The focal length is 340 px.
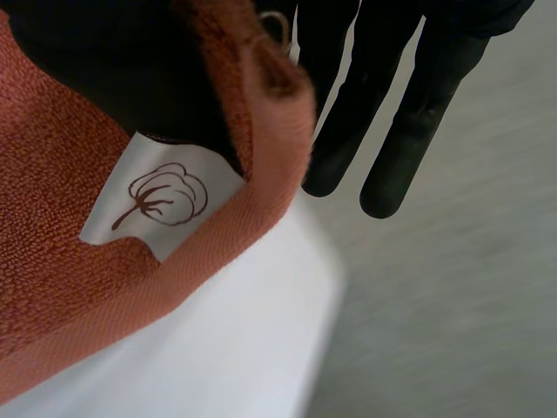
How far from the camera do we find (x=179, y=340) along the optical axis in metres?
0.328

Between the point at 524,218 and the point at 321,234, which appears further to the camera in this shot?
the point at 321,234

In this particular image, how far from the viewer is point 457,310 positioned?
0.629 meters

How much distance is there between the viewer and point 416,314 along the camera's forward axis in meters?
0.661

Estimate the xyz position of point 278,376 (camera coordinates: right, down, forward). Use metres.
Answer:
(0.004, 0.207, 0.415)

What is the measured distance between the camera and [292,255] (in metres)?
0.590

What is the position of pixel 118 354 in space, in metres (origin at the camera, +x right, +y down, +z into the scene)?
(-0.127, 0.121, 0.276)

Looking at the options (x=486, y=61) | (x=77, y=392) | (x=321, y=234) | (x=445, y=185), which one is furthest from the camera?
(x=321, y=234)

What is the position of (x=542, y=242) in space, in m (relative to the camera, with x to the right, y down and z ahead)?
(0.424, 0.058, 0.539)

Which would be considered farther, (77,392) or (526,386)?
(526,386)

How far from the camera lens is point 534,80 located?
0.475m

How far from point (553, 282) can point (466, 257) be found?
0.433 feet

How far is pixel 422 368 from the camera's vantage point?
69.7 centimetres

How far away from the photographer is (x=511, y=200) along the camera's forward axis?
535 mm

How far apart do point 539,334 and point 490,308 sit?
87 mm

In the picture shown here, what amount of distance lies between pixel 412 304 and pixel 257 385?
0.396 metres

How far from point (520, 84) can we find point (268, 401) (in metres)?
0.539

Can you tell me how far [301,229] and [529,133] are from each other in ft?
1.294

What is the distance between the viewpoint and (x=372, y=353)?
2.385 feet

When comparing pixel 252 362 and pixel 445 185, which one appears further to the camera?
pixel 445 185

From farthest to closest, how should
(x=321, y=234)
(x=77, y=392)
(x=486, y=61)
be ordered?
(x=321, y=234)
(x=486, y=61)
(x=77, y=392)

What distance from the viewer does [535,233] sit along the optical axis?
53.8 centimetres

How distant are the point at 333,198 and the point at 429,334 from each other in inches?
12.96
